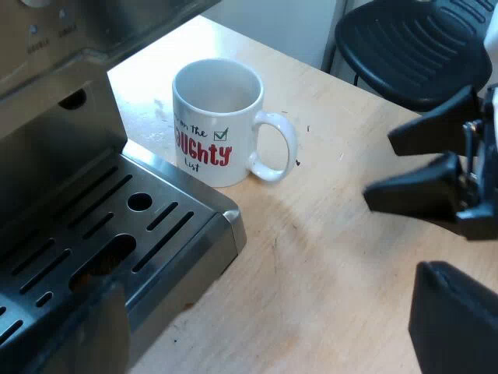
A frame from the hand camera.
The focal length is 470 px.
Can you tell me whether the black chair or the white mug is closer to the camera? the white mug
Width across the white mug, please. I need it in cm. 10.2 cm
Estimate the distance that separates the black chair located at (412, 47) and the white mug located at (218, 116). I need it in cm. 79.1 cm
